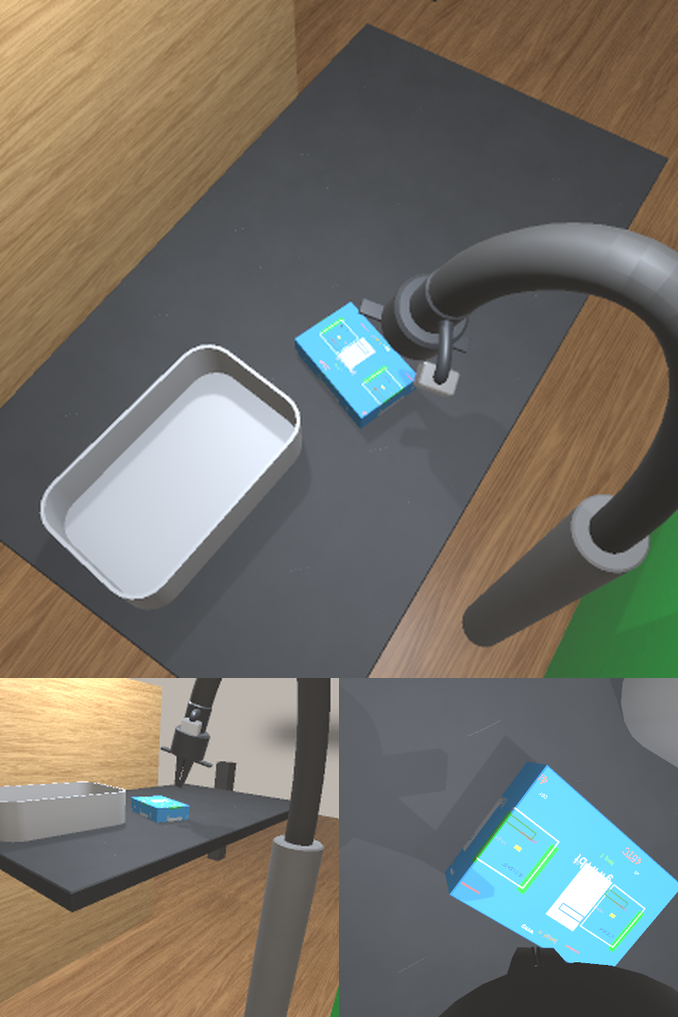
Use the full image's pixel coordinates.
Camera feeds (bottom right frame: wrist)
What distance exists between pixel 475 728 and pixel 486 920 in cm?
13.4

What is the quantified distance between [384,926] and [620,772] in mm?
198

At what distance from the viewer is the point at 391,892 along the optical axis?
207 mm

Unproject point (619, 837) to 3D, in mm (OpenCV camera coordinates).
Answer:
(70, -6, 198)

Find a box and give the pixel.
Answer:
(560, 871)

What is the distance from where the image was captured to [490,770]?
200mm

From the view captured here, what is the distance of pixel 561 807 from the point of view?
0.181m

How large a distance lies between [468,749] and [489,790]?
29 millimetres

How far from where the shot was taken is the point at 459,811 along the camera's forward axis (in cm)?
20.3

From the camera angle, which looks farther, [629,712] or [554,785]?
[629,712]

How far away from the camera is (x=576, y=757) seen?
0.213 meters

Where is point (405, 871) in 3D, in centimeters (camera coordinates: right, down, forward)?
(-6.8, 1.6, 20.5)

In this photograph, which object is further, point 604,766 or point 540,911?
point 604,766

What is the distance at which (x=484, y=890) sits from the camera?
0.605 feet

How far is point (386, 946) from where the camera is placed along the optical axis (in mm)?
218

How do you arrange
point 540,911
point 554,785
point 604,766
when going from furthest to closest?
point 604,766
point 540,911
point 554,785

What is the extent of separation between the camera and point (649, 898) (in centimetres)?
22.0

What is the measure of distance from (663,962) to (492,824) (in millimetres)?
227
